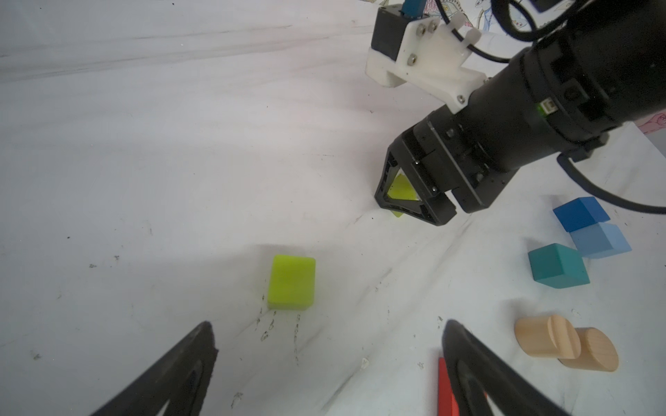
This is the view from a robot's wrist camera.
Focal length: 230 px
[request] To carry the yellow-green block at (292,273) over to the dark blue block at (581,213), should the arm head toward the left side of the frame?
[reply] no
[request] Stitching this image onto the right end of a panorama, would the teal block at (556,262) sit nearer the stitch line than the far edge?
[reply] no
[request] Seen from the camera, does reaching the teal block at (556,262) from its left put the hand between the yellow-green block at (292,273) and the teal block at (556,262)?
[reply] yes
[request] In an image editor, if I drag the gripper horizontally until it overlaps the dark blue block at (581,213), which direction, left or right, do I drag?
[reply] right
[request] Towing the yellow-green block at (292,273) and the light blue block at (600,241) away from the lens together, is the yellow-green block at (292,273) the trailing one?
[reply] yes
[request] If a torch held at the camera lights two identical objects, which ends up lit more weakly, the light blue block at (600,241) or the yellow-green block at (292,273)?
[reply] the light blue block
